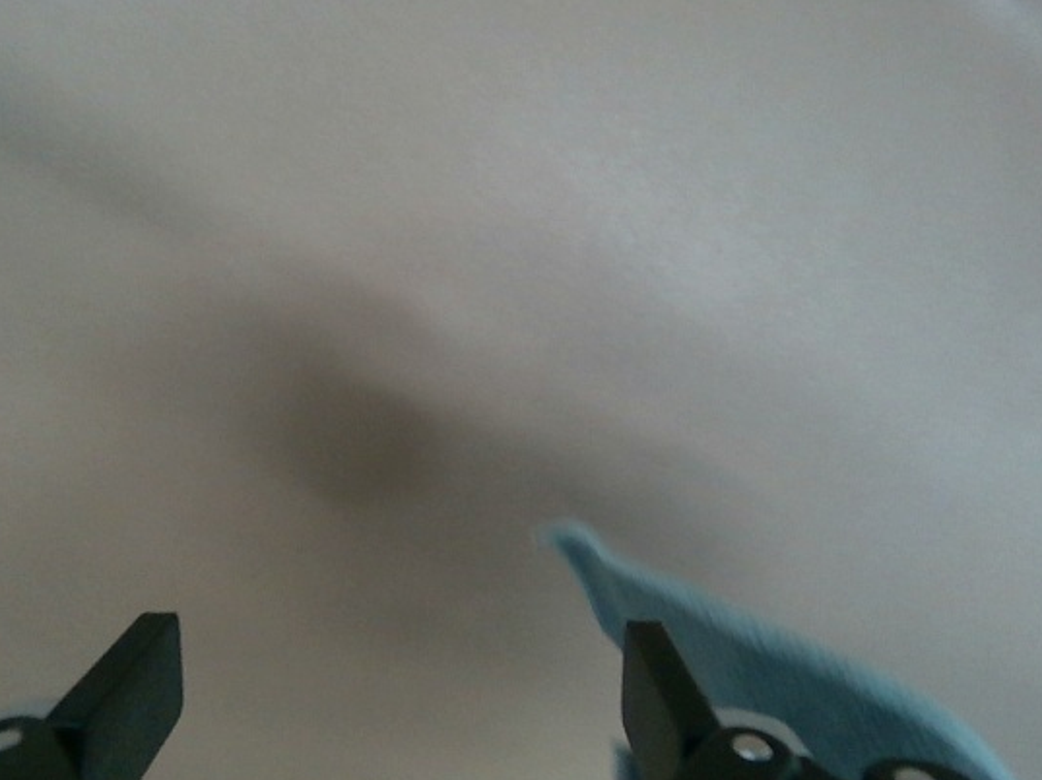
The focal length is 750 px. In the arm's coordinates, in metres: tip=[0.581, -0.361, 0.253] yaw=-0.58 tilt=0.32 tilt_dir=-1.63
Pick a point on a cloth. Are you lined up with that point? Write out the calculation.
Cloth: at (856, 718)
Where the gripper would land: (349, 327)
Offset right in the image ≈ 0.107 m
Offset up in the image ≈ -0.027 m
Image right, in the arm's axes = (cos(yaw), sin(yaw)) = (cos(-0.58), sin(-0.58)) = (0.836, -0.548)
Image up, in the arm's axes = (-sin(yaw), cos(yaw)) = (0.548, 0.836)
Move = offset right × image right + offset up × image up = 0.107 × (0.836, -0.548) + (-0.027) × (0.548, 0.836) = (0.075, -0.081) m
New position = tip + move = (0.581, -0.361) + (0.075, -0.081) = (0.656, -0.442) m
Length of the move = √(0.075² + (-0.081)²) = 0.110 m
Lined up (within 0.02 m)? 0.110 ≥ 0.02, so no
